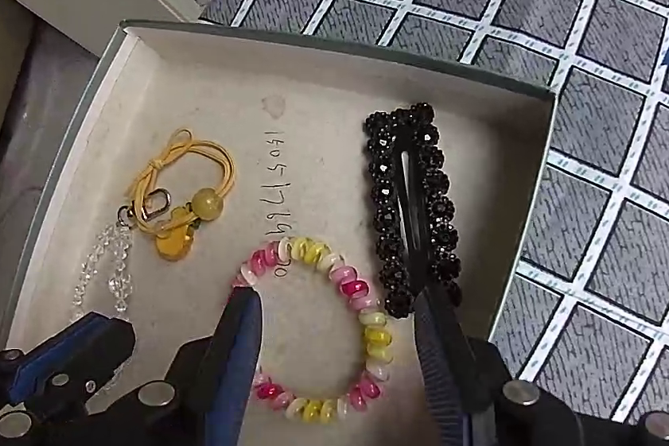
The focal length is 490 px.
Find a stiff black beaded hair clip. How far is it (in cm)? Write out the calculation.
Position in the image: (403, 133)
Edge pixels: (374, 214), (453, 205)
Span in pixels = sqrt((453 - 374)**2 + (214 - 205)**2) = 80 px
Actual span ~ 2.9 cm
Depth = focal length * actual span / span in pixels = 490 * 2.9 / 80 = 17.8 cm
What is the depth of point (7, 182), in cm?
114.4
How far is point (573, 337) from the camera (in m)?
0.155
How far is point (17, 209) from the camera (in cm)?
111.1
